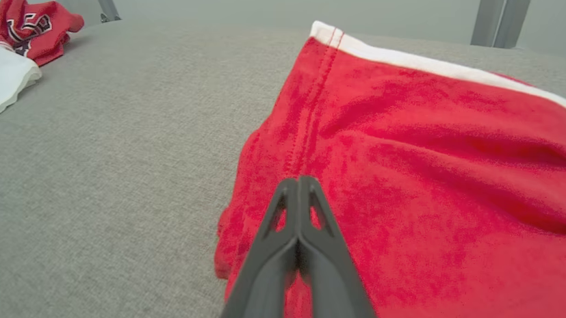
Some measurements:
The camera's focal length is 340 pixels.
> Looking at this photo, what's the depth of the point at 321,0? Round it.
68 centimeters.
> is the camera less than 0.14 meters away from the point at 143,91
No.
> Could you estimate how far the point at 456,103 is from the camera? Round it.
16 centimeters.
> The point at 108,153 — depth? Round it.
26 centimeters.
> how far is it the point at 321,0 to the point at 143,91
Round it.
49 centimeters.
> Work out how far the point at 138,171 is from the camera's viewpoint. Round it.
24 centimeters.
